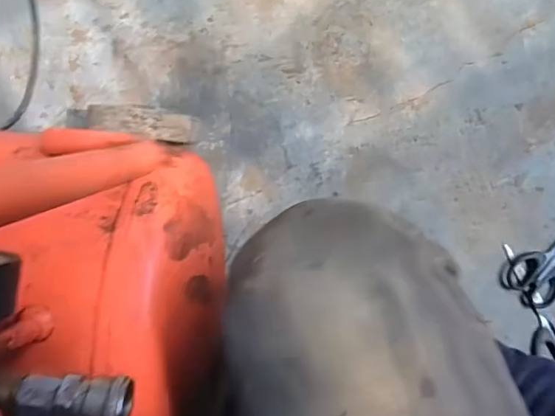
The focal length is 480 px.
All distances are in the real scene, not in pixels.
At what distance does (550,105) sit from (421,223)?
0.207 metres

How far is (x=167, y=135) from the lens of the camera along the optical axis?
0.462 m

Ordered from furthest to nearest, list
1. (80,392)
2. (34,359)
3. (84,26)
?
(84,26)
(34,359)
(80,392)

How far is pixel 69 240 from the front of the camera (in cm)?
31.1

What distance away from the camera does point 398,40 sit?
1.829 feet

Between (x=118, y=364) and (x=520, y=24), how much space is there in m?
0.559

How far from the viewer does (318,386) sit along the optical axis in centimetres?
20.5

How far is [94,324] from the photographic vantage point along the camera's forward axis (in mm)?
306

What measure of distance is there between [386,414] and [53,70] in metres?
0.535

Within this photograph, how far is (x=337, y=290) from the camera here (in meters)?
0.204

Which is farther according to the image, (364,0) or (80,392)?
(364,0)

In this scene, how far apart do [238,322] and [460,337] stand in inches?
4.01

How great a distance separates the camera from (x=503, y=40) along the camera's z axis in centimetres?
55.9

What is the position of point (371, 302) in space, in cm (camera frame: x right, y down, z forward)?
(3.8, 3.7, 20.4)

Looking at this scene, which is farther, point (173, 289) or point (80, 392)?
point (173, 289)

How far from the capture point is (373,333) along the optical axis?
7.95 inches

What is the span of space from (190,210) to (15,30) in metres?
0.389

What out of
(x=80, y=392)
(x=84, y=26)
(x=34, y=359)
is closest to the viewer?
(x=80, y=392)

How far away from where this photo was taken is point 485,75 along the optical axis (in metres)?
0.561

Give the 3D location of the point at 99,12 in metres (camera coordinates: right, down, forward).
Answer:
(-0.216, -0.238, 0.553)

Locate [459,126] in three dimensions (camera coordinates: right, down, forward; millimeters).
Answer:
(215, -99, 567)

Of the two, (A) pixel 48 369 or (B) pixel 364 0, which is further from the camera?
(B) pixel 364 0

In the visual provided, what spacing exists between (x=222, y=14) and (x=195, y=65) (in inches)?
2.73
